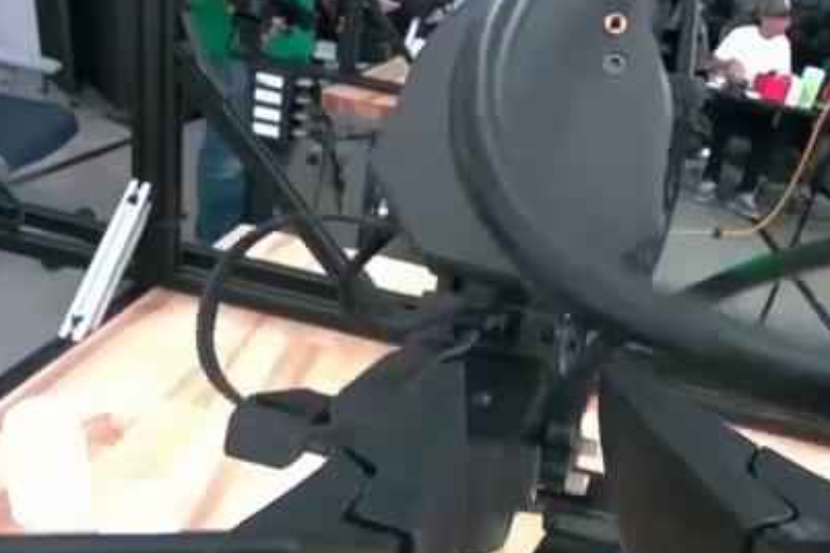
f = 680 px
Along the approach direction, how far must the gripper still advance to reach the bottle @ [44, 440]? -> The bottle @ [44, 440]: 22.7 cm.
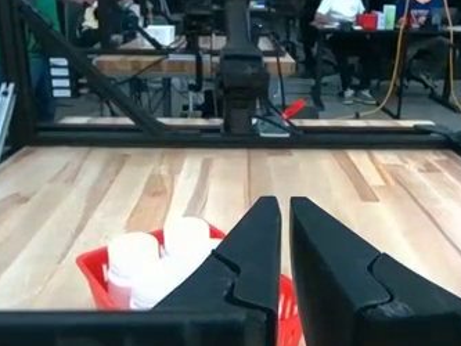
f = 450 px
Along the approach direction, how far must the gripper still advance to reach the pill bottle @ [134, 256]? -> The pill bottle @ [134, 256]: 16.9 cm.
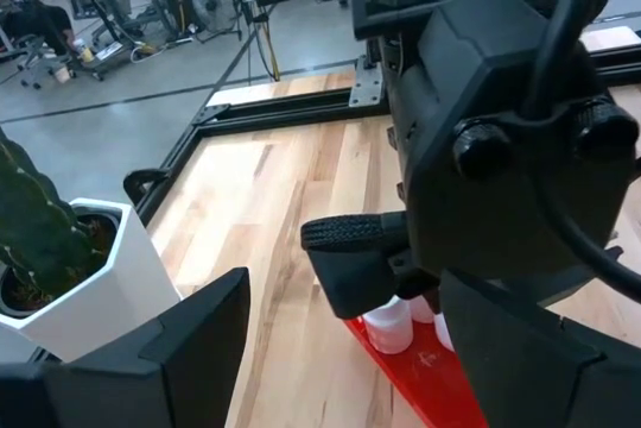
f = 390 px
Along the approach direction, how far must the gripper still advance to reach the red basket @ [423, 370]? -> The red basket @ [423, 370]: 16.9 cm.
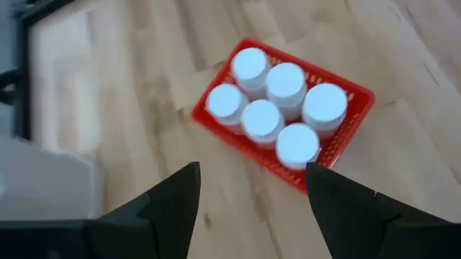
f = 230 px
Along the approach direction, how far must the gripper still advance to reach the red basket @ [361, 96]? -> The red basket @ [361, 96]: 12.2 cm.
